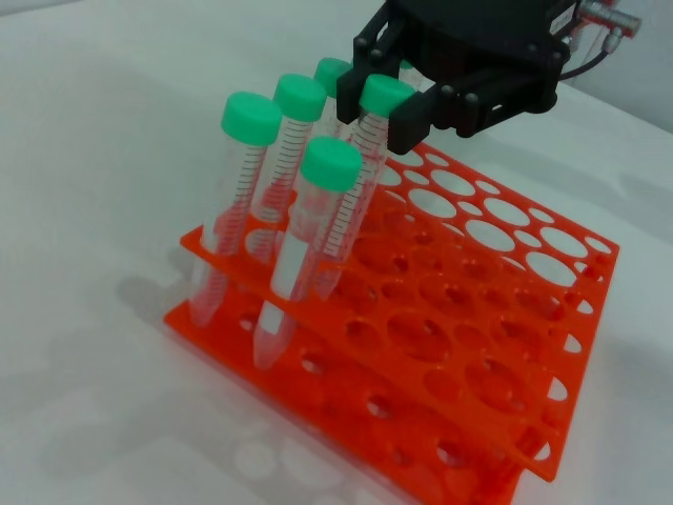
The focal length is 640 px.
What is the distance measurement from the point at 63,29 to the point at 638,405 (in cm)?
46.5

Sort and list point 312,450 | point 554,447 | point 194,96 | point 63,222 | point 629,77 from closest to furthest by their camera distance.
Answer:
point 554,447 < point 312,450 < point 63,222 < point 194,96 < point 629,77

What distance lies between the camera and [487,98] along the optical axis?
25.1 centimetres

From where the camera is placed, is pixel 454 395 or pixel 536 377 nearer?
pixel 454 395

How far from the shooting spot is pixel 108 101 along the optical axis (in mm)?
424

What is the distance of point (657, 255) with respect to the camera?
52.2cm

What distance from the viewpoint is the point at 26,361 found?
0.25 metres

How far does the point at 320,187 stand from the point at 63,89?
0.28 m

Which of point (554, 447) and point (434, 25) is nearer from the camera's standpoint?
point (554, 447)

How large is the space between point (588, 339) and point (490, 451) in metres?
0.07

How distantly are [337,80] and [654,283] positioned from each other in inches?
13.08

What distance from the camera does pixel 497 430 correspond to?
0.756ft

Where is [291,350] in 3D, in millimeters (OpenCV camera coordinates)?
(-17, 43, 289)

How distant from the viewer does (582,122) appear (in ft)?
2.40

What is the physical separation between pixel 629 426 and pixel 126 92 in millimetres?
374

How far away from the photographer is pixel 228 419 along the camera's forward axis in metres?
0.26

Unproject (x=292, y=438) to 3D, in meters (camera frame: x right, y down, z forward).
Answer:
(-0.015, 0.075, 0.264)

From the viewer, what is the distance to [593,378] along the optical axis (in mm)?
366

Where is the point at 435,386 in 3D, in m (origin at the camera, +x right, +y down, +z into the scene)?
(0.040, 0.049, 0.241)

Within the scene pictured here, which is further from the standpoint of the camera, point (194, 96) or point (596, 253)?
point (194, 96)

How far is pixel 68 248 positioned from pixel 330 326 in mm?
143

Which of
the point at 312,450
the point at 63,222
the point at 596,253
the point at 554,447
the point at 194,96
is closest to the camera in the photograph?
the point at 554,447

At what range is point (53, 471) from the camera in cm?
22.2
